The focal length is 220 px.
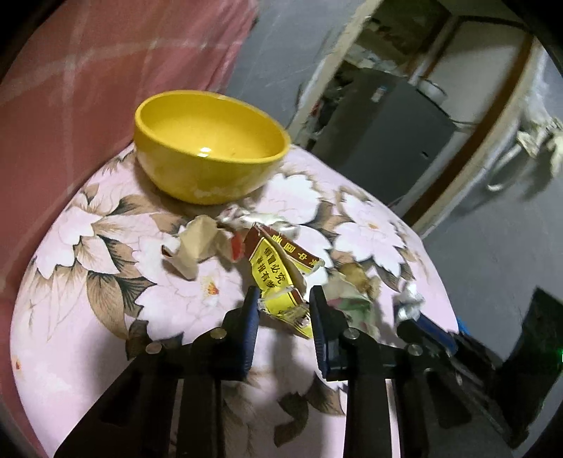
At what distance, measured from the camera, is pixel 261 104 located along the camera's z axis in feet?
1.673

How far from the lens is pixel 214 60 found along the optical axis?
0.800 ft

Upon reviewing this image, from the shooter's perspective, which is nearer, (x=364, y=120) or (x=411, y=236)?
(x=411, y=236)

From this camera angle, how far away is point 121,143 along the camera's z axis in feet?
0.513

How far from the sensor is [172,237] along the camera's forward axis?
5.50 inches

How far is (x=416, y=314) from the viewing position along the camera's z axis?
0.462 feet

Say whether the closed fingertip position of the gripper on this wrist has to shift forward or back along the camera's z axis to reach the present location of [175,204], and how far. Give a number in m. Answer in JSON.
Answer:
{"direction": "forward", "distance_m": 0.029}

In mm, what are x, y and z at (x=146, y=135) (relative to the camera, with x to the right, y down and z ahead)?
(-86, -64, 105)

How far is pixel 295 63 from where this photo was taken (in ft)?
1.387

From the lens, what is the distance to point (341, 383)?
0.394ft

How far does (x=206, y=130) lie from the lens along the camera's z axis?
20.7cm

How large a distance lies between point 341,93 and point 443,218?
1016mm

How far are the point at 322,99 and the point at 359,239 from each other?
4.667 ft

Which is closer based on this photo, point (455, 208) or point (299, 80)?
point (299, 80)

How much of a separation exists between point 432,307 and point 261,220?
0.227m

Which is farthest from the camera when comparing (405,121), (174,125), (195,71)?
(405,121)

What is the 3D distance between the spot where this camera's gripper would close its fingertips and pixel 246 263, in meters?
0.043

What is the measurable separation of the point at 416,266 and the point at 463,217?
32.55 inches

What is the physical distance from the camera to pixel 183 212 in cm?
15.9

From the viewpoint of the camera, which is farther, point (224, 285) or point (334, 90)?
point (334, 90)

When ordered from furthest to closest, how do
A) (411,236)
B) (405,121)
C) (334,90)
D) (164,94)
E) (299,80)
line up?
(334,90) > (405,121) > (299,80) > (411,236) > (164,94)

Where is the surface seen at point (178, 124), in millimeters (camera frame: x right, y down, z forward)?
(-108, -118, 184)

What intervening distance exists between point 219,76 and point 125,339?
42.0 cm

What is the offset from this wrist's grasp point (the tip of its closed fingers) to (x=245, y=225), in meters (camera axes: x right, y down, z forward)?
(-0.026, -0.043, 0.019)

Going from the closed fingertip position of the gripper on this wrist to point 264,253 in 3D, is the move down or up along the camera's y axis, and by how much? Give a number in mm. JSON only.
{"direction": "up", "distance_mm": 25}

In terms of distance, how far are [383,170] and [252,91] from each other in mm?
829

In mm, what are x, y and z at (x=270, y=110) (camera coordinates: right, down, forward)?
(-33, -351, 526)
